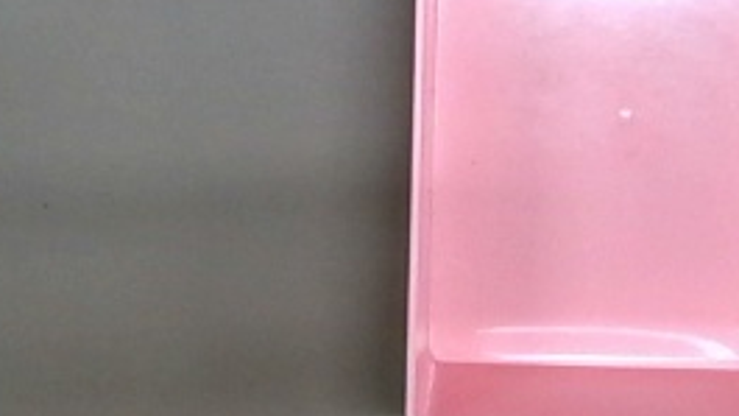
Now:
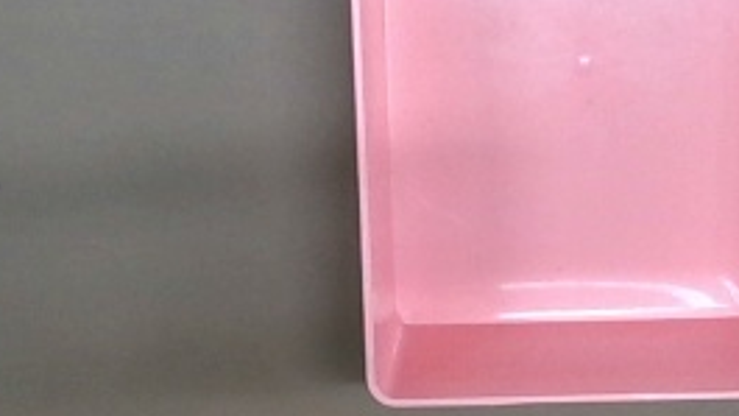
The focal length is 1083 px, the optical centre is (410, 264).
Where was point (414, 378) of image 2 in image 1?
[449, 414]
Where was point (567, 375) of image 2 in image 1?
out of view
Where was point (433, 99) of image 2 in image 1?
[478, 143]
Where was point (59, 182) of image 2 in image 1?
[108, 205]
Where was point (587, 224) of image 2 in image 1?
[619, 273]
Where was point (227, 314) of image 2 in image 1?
[263, 342]
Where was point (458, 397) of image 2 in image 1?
out of view
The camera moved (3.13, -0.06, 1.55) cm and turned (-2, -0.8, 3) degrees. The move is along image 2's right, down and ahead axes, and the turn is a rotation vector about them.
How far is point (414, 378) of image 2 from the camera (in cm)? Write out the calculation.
Match in image 1: (449, 414)
Lens distortion: small
Without the rotation = (449, 414) rotated by (2, 0.8, -3) degrees = (471, 373)
Disparity in x = 471 - 414 = 57 px
Pixels from centre = 471 - 410 = 61 px
Depth = (focal length * move right - pixels from centre * move ahead) / disparity = (1083 * 3.13 - 61 * 1.55) / 57 = (3389.79 - 94.55) / 57 = 3295.24 / 57 = 57.8 cm
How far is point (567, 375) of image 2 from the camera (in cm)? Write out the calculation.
Match in image 1: out of view, so can't triangulate
Depth ~ 57.0 cm
